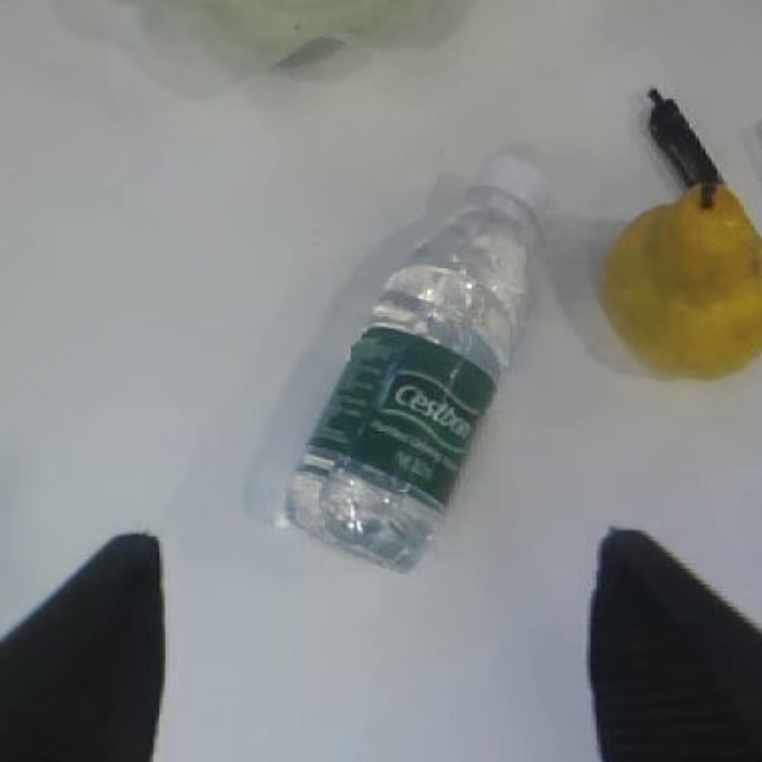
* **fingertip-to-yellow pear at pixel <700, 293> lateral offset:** 13 centimetres right
